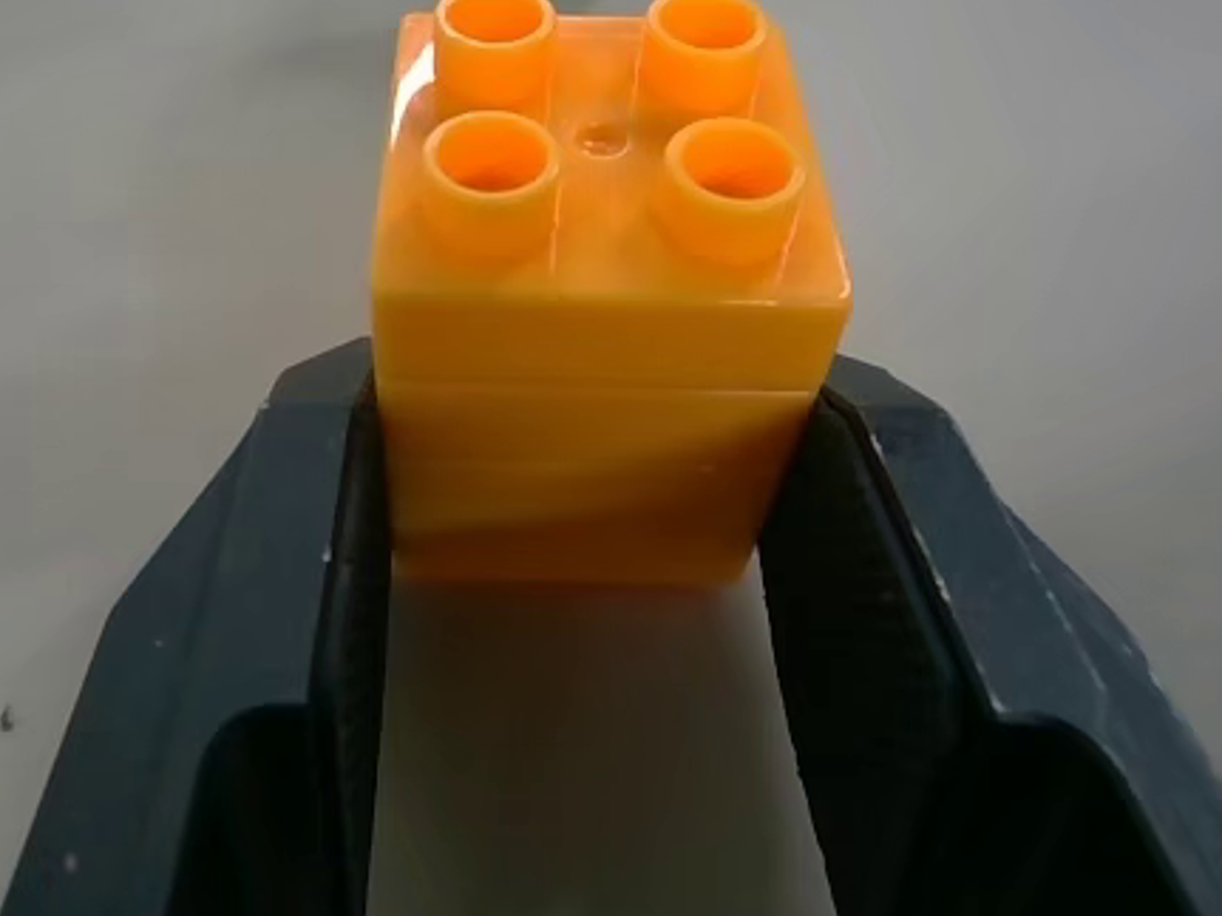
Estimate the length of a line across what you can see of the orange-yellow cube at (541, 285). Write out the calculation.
Physical size ≈ 3.2 cm
Edge pixels: (371, 281), (850, 293)
Size in pixels = √((850 − 371)² + (293 − 281)²) = 479 px
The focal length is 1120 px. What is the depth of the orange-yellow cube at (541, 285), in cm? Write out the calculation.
Distance = focal length × physical size / size in pixels = 1120 × 3.2 / 479 = 7.5 cm
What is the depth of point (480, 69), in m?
0.085
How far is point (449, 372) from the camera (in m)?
0.080
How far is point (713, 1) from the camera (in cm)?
9.1
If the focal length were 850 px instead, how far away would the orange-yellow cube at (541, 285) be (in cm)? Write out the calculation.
Distance = focal length × physical size / size in pixels = 850 × 3.2 / 479 = 5.7 cm
